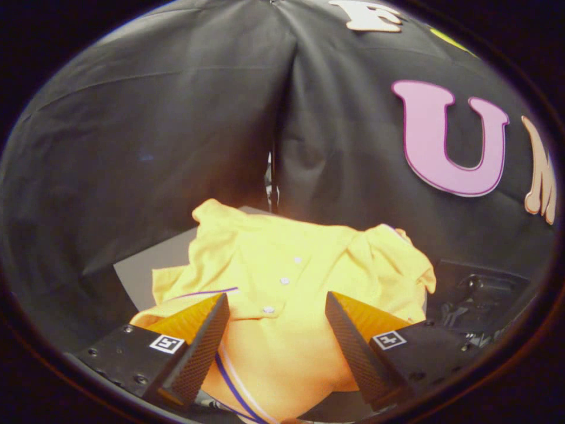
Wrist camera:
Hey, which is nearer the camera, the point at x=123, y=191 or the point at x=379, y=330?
The point at x=379, y=330.
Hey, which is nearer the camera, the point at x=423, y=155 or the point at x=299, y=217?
The point at x=423, y=155.
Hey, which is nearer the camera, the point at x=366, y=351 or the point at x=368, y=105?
The point at x=366, y=351.
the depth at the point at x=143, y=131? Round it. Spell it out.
Twenty-three centimetres.
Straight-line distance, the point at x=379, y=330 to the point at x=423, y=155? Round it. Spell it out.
Forty-three centimetres.
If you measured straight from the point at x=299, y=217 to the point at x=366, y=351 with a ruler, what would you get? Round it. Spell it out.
Fifty centimetres.
